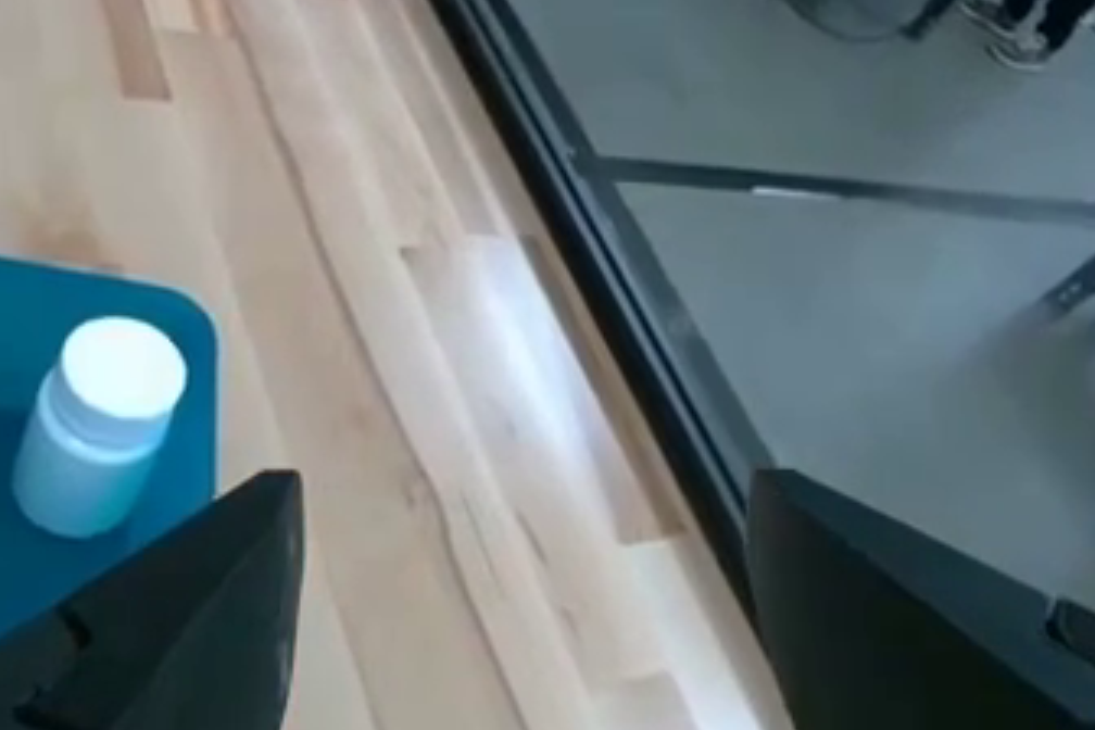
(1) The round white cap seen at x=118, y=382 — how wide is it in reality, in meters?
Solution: 0.034
